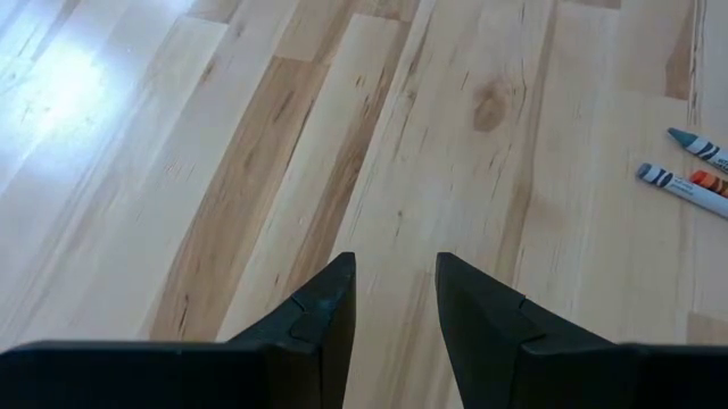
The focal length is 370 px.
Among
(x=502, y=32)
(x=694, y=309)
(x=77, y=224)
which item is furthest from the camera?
(x=502, y=32)

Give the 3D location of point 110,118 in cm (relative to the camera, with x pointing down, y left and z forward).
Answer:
(-6.1, 17.7, 25.2)

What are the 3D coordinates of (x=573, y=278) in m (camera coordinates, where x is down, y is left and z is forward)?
(0.038, -0.109, 0.192)

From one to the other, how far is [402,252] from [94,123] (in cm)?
22.9

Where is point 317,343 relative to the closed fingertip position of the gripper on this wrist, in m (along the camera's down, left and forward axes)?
(0.002, 0.018, -0.053)

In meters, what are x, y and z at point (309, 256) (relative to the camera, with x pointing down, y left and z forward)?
(0.027, 0.032, 0.208)

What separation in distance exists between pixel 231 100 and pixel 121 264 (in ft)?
0.405

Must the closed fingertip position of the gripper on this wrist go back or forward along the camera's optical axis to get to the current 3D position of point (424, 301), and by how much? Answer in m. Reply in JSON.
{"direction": "forward", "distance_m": 0.085}

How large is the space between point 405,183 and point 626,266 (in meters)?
0.125

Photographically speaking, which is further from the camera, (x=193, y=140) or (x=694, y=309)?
(x=193, y=140)

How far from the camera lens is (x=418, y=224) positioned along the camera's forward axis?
0.686 feet

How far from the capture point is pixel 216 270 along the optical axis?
21.0 cm

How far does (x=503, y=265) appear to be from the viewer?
19.8cm

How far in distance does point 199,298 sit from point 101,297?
59 mm

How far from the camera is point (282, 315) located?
0.067 meters

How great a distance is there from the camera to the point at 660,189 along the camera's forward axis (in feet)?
0.668

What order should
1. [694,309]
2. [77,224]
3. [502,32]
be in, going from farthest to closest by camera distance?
1. [502,32]
2. [77,224]
3. [694,309]

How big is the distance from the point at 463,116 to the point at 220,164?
15.6 centimetres

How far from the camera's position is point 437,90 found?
0.779 feet

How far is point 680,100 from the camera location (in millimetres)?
220

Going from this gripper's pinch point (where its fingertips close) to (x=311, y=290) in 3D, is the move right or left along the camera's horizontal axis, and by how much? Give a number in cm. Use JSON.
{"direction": "left", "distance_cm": 2.2}

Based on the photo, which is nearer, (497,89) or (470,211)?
(470,211)

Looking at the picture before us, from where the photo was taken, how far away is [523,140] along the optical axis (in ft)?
0.725

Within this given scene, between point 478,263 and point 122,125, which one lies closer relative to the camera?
point 478,263

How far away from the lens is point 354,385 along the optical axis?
0.184 m

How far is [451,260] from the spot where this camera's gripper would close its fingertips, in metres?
0.019

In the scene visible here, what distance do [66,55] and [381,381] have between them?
323 millimetres
